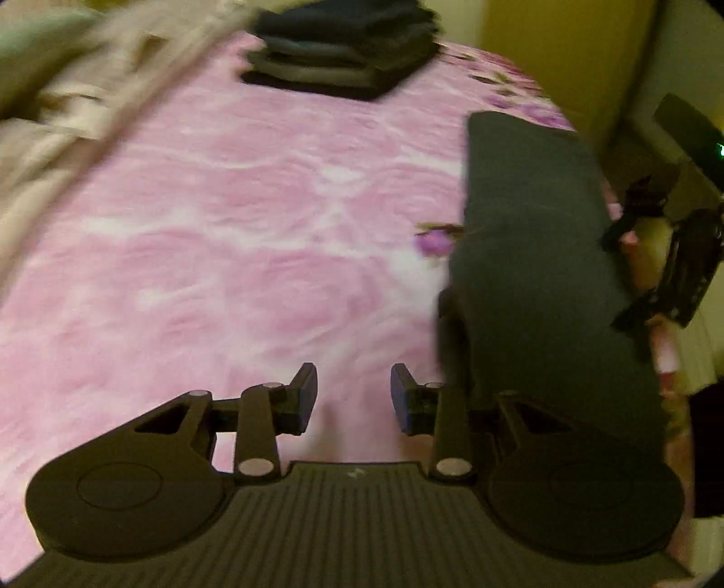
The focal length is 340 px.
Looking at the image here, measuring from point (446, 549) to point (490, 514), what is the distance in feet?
0.038

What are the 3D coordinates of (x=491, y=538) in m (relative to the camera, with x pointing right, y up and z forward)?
(0.021, -0.039, 0.042)

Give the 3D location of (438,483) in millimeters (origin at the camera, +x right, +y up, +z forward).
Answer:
(15, -36, 59)

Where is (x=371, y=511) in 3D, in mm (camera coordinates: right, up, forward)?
(2, -37, 51)

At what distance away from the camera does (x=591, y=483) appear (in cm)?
4.8

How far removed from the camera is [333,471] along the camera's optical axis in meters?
0.063

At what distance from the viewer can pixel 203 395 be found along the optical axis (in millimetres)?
93

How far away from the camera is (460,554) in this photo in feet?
0.130

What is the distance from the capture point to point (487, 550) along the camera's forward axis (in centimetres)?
4.0

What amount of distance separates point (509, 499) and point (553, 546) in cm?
1.4

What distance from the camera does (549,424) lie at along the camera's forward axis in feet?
0.257

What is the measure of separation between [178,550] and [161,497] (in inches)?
0.56

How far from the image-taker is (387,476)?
6.2 cm

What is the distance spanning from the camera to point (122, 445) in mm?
59

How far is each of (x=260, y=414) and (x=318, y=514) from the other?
0.136 ft

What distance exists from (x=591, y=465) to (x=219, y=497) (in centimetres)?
7.6

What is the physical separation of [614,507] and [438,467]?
39mm

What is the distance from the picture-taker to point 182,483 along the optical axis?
0.172 ft
